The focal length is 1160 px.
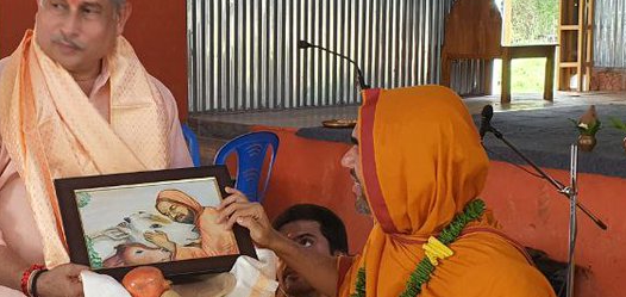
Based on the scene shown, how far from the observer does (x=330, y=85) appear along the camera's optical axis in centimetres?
1105

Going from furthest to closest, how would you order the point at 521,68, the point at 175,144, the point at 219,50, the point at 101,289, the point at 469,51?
the point at 521,68, the point at 469,51, the point at 219,50, the point at 175,144, the point at 101,289

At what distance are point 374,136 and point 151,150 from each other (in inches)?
21.4

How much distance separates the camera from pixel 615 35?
13.6 m

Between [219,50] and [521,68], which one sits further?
[521,68]

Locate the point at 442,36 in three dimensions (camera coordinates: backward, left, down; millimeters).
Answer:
(-12166, -1313, -1146)

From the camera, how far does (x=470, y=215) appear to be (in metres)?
2.36

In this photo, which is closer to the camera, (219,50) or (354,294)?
(354,294)

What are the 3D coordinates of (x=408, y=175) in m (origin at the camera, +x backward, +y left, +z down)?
(-2.29, -0.18, 0.05)

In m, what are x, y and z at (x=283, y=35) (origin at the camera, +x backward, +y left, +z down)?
(-10.43, 0.27, -1.01)

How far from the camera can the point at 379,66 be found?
11519 millimetres

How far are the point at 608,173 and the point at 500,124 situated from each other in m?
2.63

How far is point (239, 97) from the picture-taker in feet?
33.1

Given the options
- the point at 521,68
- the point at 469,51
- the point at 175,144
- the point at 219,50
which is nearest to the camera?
the point at 175,144

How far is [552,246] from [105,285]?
4382 millimetres

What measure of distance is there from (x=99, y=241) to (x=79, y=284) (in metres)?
0.11

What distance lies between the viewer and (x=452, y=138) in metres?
2.27

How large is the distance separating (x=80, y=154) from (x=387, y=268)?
2.25 feet

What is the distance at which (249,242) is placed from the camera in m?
2.45

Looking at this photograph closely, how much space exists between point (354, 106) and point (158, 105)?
27.5ft

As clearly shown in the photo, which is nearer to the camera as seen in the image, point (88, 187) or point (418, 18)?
point (88, 187)

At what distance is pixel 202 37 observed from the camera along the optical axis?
380 inches

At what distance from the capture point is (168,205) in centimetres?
240
